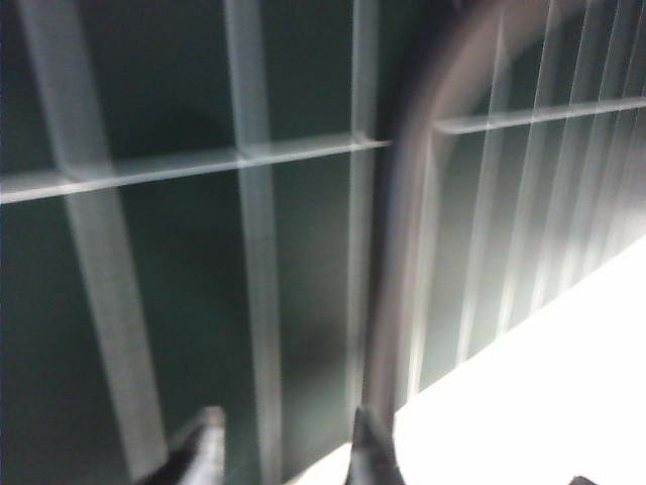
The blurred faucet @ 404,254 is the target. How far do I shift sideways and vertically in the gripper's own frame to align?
right: 0.040 m, then down: 0.022 m
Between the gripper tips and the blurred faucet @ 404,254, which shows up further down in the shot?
the gripper tips
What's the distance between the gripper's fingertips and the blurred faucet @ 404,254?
0.119 m
